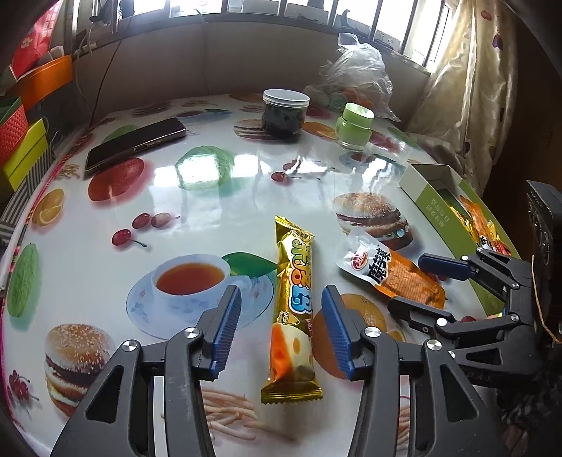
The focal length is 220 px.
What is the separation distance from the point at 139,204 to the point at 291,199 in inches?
6.09

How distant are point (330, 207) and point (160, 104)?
437mm

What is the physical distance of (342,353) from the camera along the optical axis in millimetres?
73

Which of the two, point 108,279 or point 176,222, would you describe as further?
point 176,222

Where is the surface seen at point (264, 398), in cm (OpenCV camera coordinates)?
(-0.8, 8.7, 9.2)

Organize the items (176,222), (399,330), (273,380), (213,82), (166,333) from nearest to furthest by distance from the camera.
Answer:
(273,380)
(166,333)
(399,330)
(176,222)
(213,82)

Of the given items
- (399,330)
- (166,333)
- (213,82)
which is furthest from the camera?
(213,82)

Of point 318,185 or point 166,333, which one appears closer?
point 166,333

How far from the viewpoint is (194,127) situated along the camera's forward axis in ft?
0.954

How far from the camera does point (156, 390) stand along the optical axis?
0.094 metres

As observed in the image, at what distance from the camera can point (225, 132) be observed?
287mm

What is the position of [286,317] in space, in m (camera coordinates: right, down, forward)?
(0.004, 0.045, 0.116)

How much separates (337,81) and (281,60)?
0.160 meters

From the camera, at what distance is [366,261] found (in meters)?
0.167

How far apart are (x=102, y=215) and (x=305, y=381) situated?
23.0 centimetres

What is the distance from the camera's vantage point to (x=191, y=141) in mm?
262

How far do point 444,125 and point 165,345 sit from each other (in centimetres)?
92.2

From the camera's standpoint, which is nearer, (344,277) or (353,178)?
(344,277)

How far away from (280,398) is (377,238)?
16.5cm

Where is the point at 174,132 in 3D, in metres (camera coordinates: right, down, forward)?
(-0.151, -0.149, 0.257)

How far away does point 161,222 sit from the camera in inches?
6.82

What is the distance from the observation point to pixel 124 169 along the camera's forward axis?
0.694ft

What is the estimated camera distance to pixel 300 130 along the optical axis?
32.1cm
